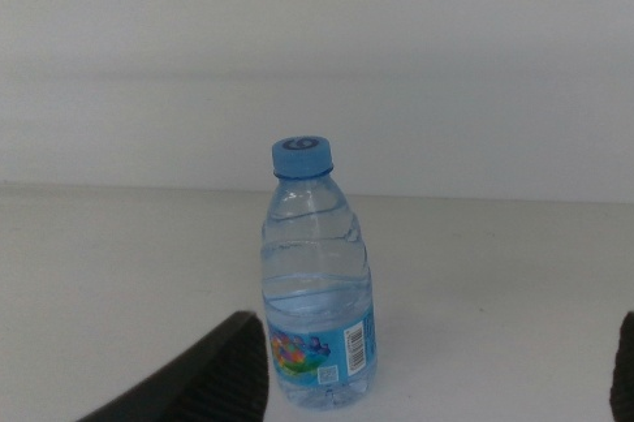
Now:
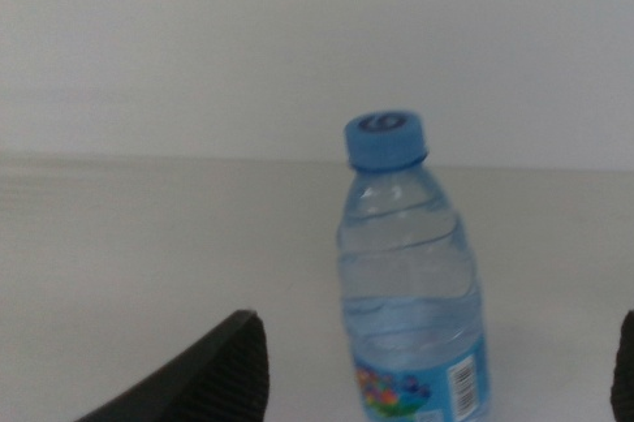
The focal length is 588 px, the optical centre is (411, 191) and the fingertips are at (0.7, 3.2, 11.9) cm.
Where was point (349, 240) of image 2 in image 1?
[271, 234]
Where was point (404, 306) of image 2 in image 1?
[311, 283]
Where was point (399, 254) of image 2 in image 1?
[309, 243]
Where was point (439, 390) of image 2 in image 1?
[336, 348]
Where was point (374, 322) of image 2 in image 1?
[287, 296]
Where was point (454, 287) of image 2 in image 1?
[352, 268]
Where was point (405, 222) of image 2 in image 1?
[315, 221]
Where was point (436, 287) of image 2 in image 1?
[337, 268]
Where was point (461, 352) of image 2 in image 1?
[354, 318]
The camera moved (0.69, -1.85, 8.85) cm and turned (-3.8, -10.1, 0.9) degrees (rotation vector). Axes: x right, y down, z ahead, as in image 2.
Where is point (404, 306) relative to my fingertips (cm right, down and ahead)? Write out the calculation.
Match in image 1: (311, 283)
Lens distortion: small
With the camera's turn undone = (311, 283) rotated by (3.8, 10.1, -0.9) degrees = (417, 243)
Disparity in y = 243 − 306 = -63 px
Pixels from centre = 243 − 191 = 52 px
Depth = (focal length × move down − pixels from centre × move ahead) / disparity = (588 × (-1.85) − 52 × 8.85) / (-63) = (-1087.8 − 460.2) / (-63) = -1548 / (-63) = 24.6 cm
Right of the camera = (x − centre x) × depth / focal length = (404 − 411) × 24.6 / 588 = -0.3 cm
Down from the camera = (y − centre y) × depth / focal length = (306 − 191) × 24.6 / 588 = 4.8 cm
From the fingertips = (right, down, depth) − fingertips = (-0.3, 4.8, 24.6) − (0.7, 3.2, 11.9) = (-1.0, 1.6, 12.7) cm
Between the fingers? no
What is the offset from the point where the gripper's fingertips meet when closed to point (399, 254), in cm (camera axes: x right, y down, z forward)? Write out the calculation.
Match in image 1: (309, 243)
Lens distortion: small
With the camera's turn undone = (309, 243) rotated by (3.8, 10.1, -0.9) degrees = (414, 204)
Disparity in y = 204 − 254 = -50 px
Pixels from centre = 204 − 191 = 13 px
Depth = (focal length × move down − pixels from centre × move ahead) / disparity = (588 × (-1.85) − 13 × 8.85) / (-50) = (-1087.8 − 115.05) / (-50) = -1202.85 / (-50) = 24.1 cm
Right of the camera = (x − centre x) × depth / focal length = (399 − 411) × 24.1 / 588 = -0.5 cm
Down from the camera = (y − centre y) × depth / focal length = (254 − 191) × 24.1 / 588 = 2.6 cm
From the fingertips = (right, down, depth) − fingertips = (-0.5, 2.6, 24.1) − (0.7, 3.2, 11.9) = (-1.2, -0.6, 12.2) cm
Between the fingers? no
